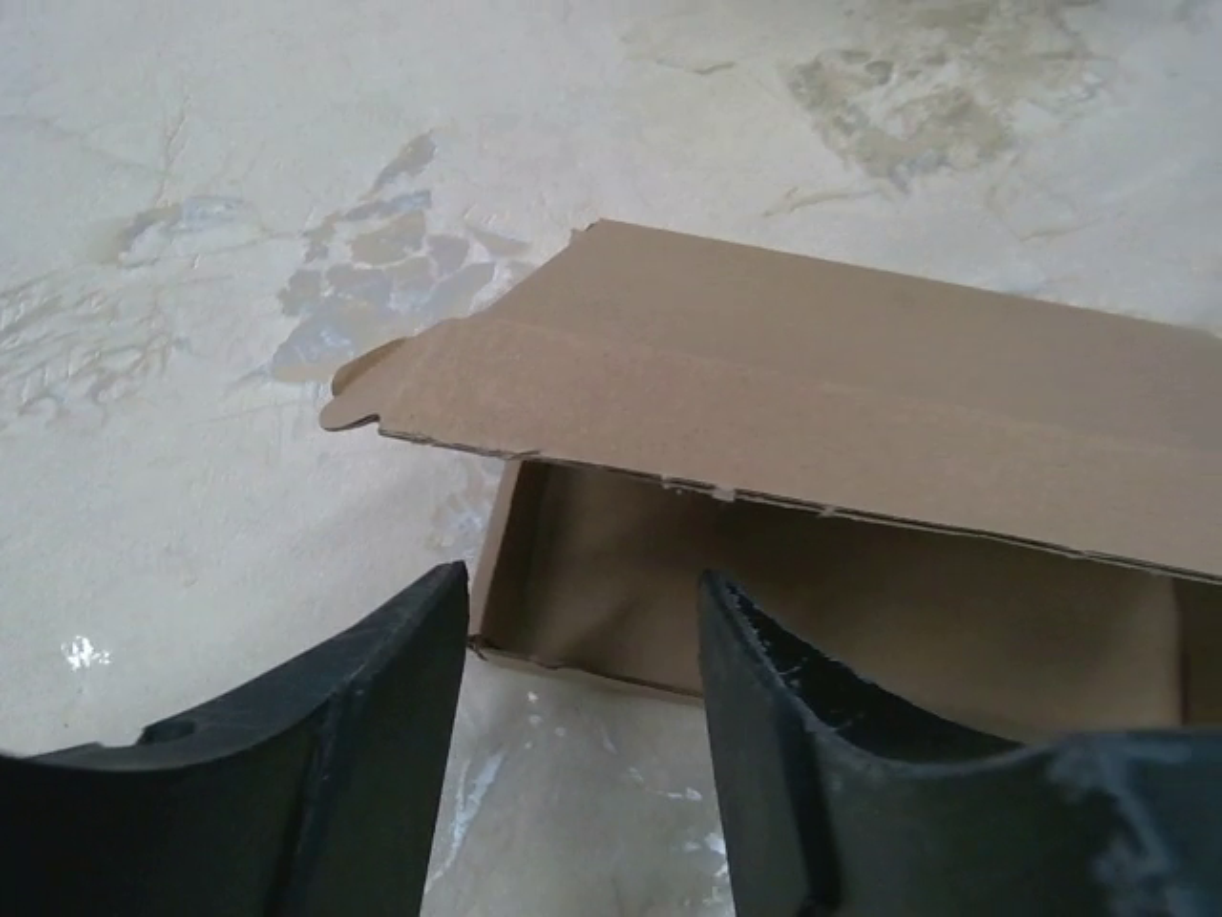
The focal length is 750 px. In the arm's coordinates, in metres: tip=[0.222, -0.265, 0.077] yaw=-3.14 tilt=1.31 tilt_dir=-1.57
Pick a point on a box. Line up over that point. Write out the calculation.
Box: at (961, 482)
Going straight down, the gripper lands at: (582, 587)
Offset right in the image ≈ 0.051 m
Offset up in the image ≈ -0.004 m
Image right, in the arm's axes = (cos(yaw), sin(yaw)) = (cos(-3.14), sin(-3.14)) = (-1.000, -0.002)
Image up, in the arm's axes = (-sin(yaw), cos(yaw)) = (0.002, -1.000)
Move = offset right × image right + offset up × image up = 0.051 × (-1.000, -0.002) + (-0.004) × (0.002, -1.000) = (-0.051, 0.004) m
New position = tip + move = (0.222, -0.265) + (-0.051, 0.004) = (0.171, -0.261) m
Length of the move = √((-0.051)² + 0.004²) = 0.051 m
Lined up before moving (within 0.02 m)? 0.051 ≥ 0.02, so no
